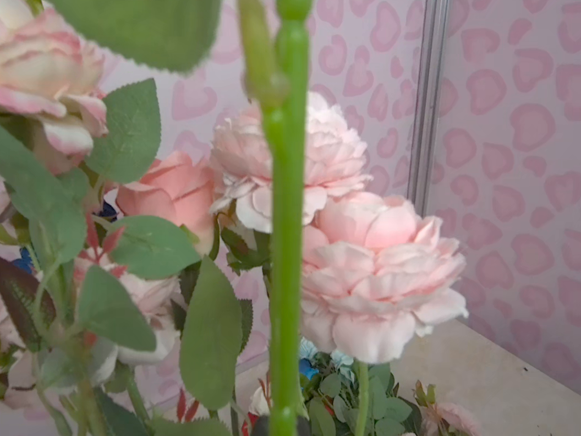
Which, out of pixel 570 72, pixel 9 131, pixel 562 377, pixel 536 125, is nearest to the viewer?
pixel 9 131

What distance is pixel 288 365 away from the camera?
63 mm

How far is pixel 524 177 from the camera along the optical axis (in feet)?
2.127

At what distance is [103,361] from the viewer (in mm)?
138

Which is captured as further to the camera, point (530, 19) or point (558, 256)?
point (558, 256)

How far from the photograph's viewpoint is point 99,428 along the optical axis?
0.141 metres

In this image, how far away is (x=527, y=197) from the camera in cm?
65.2

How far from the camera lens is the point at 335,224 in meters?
0.142

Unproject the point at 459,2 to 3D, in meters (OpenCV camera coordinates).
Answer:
(0.295, -0.352, 0.665)

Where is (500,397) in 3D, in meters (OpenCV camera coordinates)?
(0.327, 0.263, 0.585)

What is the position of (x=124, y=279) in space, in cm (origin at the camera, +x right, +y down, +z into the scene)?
(-6.9, 2.4, 14.9)

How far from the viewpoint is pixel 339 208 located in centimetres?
14.3

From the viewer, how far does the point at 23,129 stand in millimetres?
113

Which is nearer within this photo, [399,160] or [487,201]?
[487,201]

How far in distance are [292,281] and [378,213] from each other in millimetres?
87

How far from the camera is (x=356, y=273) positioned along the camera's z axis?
5.09 inches

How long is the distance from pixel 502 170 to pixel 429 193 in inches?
6.26

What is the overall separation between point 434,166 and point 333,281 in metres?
0.723

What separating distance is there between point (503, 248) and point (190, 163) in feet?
2.271

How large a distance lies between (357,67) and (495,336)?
565 mm

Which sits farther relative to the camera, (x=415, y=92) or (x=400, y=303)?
(x=415, y=92)

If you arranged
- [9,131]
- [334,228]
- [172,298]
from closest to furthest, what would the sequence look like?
[9,131] < [334,228] < [172,298]

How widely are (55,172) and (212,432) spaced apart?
0.116 meters
